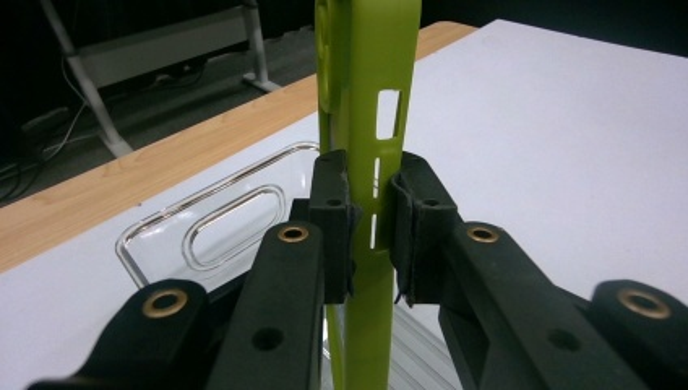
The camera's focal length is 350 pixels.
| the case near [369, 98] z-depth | 9.0 centimetres. |
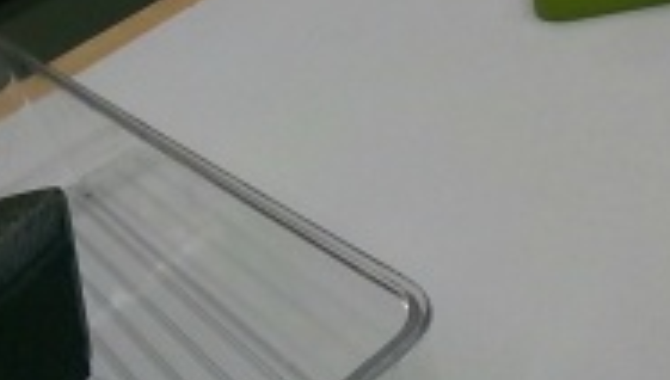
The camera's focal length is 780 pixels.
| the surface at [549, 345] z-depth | 20.1 centimetres. |
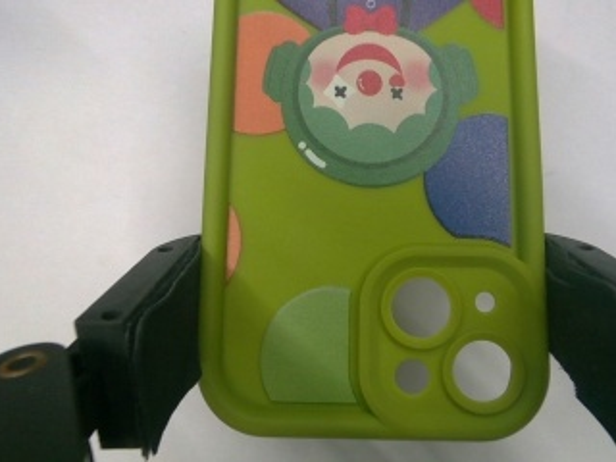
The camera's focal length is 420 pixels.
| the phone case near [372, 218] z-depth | 8.9 centimetres. |
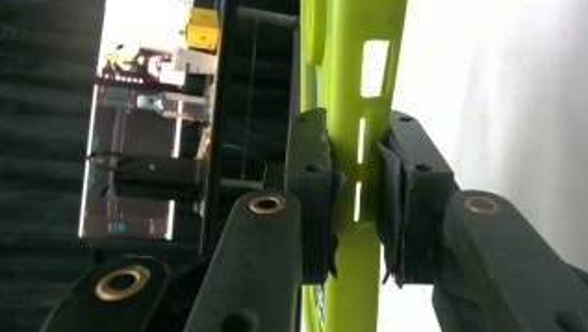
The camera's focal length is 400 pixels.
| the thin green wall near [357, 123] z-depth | 9.5 centimetres. |
